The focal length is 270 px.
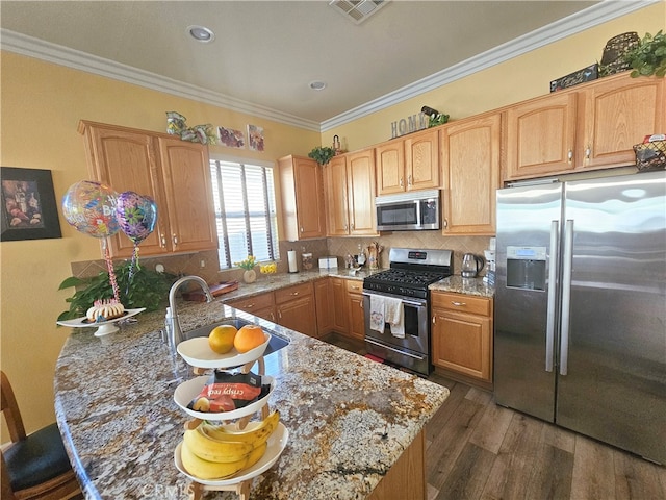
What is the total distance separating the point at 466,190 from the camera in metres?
2.40

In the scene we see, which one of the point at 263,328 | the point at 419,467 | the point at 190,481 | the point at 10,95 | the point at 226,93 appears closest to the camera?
the point at 190,481

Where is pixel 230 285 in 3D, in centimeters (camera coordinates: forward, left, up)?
(269, 103, -36)

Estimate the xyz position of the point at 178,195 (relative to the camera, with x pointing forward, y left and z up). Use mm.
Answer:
(2357, 1366, 483)

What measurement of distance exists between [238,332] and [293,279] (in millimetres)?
2237

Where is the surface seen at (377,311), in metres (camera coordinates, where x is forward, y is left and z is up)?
(2.73, -0.45, -0.63)

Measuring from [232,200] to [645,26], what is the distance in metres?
3.64

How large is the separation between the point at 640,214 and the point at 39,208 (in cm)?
390

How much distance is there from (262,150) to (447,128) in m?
2.09

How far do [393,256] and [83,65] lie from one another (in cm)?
332

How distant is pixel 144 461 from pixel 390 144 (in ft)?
9.67

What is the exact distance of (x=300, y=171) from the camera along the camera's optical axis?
332cm

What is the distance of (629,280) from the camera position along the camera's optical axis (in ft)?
5.07

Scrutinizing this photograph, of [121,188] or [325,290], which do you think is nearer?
[121,188]

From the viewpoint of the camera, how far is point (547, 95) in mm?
1946

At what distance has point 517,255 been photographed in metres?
1.91

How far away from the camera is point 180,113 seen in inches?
104

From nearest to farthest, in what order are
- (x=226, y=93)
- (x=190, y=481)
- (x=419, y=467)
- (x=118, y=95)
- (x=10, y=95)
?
1. (x=190, y=481)
2. (x=419, y=467)
3. (x=10, y=95)
4. (x=118, y=95)
5. (x=226, y=93)

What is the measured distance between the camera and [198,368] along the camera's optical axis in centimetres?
90

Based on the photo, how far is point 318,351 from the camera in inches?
49.6

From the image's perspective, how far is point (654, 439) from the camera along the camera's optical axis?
5.10 ft

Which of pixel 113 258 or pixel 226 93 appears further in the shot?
pixel 226 93

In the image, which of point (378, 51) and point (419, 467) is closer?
point (419, 467)
